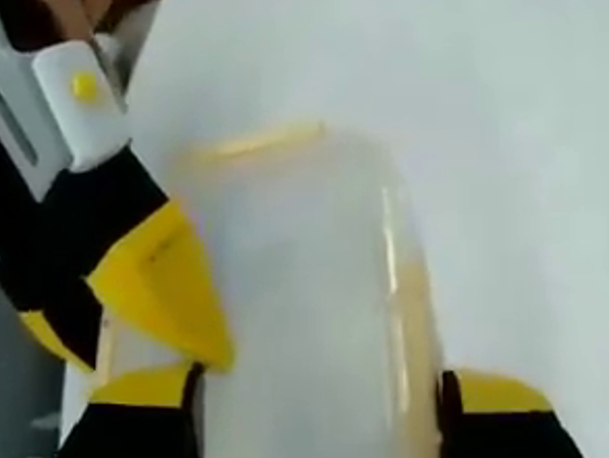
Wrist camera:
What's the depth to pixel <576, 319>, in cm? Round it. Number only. 16
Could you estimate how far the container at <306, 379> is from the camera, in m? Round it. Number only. 0.19
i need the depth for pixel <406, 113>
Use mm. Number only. 233
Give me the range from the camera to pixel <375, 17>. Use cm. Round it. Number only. 28
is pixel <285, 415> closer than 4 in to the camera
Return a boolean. false
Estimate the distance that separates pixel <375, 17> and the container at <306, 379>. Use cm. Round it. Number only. 24
